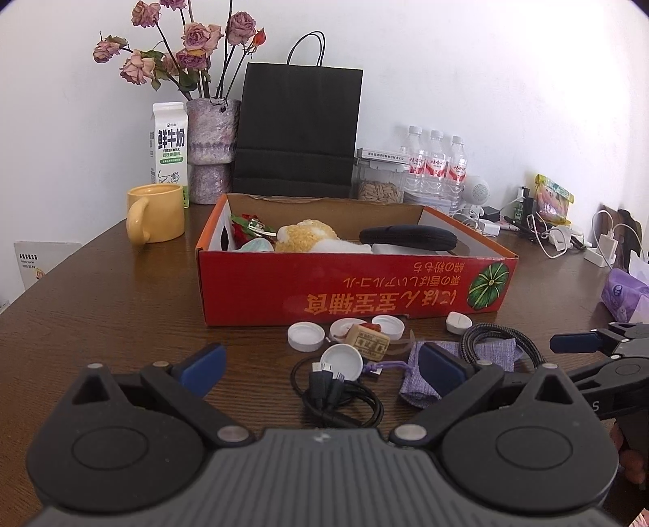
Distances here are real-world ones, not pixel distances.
point (x=472, y=155)–point (x=198, y=100) distance: 28.1 inches.
point (x=405, y=84)–point (x=92, y=291) distance: 30.9 inches.
point (x=246, y=324)–point (x=456, y=341) distance: 7.6 inches.
point (x=456, y=341) distance from viewpoint: 10.2 inches.
